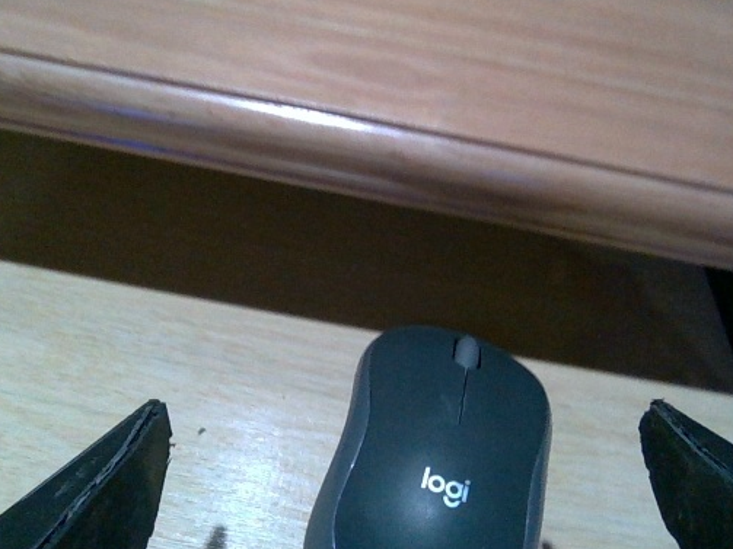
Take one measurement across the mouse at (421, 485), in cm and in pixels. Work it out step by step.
Actual size ~ 5.4 cm
Edges: (325, 475), (543, 498)
Size in pixels = sqrt((543 - 325)**2 + (498 - 475)**2) = 219 px
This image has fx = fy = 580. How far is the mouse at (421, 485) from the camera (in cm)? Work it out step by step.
Depth = focal length * actual size / size in pixels = 580 * 5.4 / 219 = 14.3 cm
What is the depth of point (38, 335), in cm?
17.6
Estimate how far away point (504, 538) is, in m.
0.13
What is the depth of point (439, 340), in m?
0.17
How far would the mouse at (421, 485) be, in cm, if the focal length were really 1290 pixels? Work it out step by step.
Depth = focal length * actual size / size in pixels = 1290 * 5.4 / 219 = 31.8 cm
